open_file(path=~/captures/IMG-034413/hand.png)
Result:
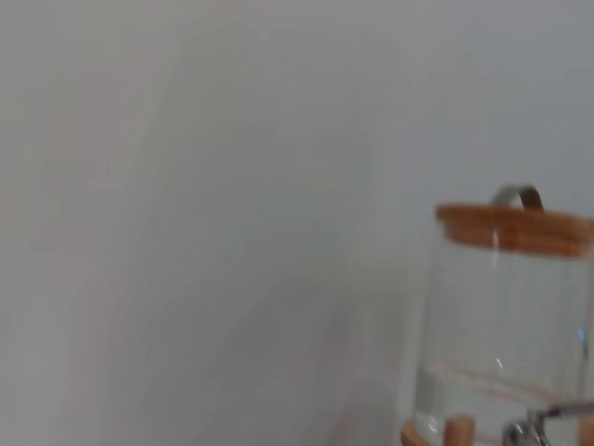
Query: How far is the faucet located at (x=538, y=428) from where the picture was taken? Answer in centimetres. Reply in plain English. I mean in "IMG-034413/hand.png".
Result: Depth: 44.6 centimetres.
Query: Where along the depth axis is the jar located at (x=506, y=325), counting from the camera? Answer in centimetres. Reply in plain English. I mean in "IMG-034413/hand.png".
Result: Somewhere near 52.1 centimetres.
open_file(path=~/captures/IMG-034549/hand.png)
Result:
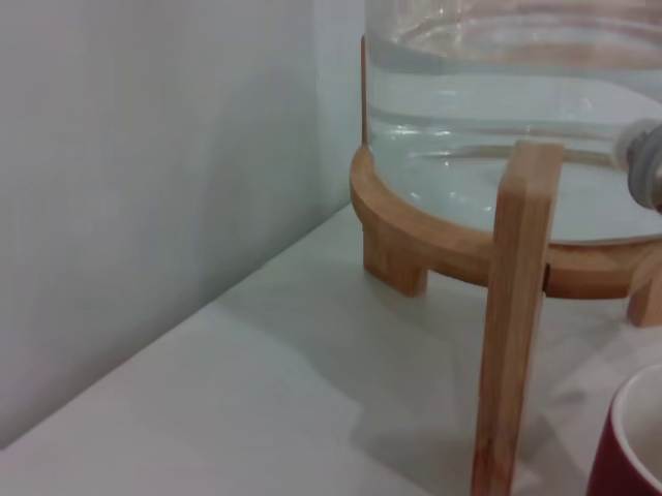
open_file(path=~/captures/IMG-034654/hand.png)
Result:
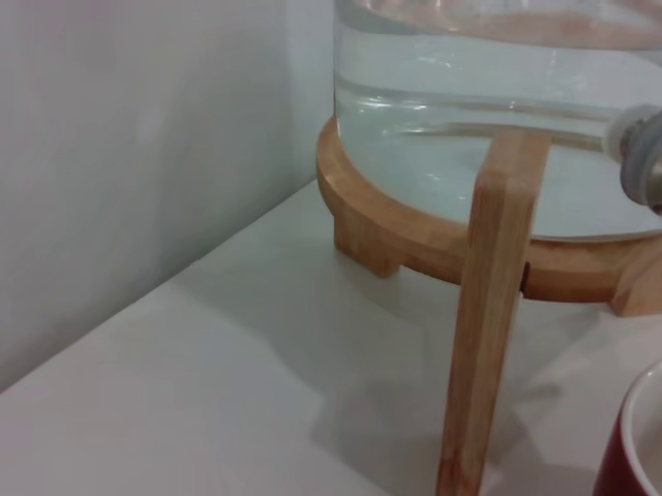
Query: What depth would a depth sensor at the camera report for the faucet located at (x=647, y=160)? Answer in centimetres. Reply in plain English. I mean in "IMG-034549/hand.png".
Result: Roughly 18.9 centimetres from the viewpoint.
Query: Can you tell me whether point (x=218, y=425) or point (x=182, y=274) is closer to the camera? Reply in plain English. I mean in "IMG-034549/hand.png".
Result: point (x=218, y=425)
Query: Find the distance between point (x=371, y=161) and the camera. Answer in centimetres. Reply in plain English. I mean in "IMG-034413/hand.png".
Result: Depth: 62.3 centimetres.
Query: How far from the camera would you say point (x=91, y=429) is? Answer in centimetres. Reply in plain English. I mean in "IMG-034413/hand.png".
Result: Roughly 47.6 centimetres.
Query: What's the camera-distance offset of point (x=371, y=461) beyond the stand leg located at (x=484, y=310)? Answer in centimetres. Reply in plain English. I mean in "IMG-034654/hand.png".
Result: It's 8.3 centimetres deeper.
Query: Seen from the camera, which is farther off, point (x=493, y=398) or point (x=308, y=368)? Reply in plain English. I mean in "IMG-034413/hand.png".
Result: Point (x=308, y=368) is the more distant one.
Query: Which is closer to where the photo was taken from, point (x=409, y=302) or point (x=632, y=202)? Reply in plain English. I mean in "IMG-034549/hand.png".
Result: That would be point (x=632, y=202).
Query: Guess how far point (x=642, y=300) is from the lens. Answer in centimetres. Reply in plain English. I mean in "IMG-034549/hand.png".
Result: 31.9 centimetres.
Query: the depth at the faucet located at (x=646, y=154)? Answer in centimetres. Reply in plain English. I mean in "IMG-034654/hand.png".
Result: Approximately 16.7 centimetres.
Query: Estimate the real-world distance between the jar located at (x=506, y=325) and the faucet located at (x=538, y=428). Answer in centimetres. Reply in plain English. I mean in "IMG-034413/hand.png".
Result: ~10.1 centimetres
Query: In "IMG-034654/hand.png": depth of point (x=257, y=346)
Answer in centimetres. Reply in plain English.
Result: About 29.6 centimetres from the camera.
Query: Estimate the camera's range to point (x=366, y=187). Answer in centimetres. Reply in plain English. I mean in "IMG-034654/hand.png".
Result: It's about 21.4 centimetres away.
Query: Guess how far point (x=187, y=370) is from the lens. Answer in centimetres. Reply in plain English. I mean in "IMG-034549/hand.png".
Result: The depth is 31.4 centimetres.
